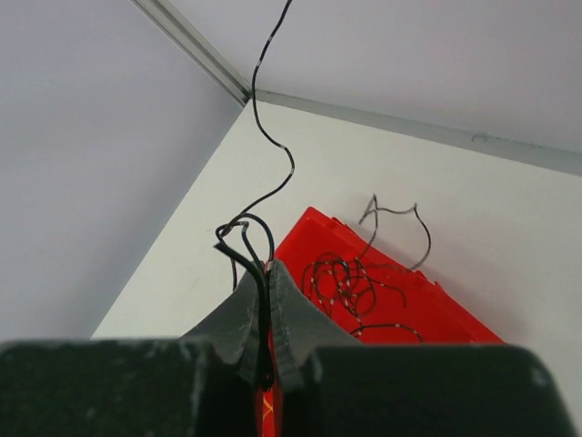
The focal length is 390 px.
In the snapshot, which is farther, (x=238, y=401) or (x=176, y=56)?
(x=176, y=56)

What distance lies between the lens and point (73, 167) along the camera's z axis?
21.89 inches

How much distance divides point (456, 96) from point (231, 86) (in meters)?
0.407

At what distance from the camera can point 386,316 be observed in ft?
1.130

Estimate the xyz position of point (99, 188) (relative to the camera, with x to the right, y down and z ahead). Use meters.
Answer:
(-0.295, -0.047, 0.589)

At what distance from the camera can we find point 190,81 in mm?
622

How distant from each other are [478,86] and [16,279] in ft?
2.084

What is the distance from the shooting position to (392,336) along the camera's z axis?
0.336 m

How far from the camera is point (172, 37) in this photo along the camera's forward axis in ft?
1.892

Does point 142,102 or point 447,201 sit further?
point 142,102

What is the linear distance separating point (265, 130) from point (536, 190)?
35.9 centimetres

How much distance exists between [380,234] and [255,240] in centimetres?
16.5

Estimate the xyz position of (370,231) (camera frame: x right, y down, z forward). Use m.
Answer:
(0.079, 0.013, 0.398)

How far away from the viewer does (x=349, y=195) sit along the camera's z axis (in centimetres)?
43.5

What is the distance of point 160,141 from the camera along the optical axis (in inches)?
24.60

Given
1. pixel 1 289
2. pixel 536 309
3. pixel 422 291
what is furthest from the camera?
pixel 1 289

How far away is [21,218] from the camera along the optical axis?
53.6 centimetres
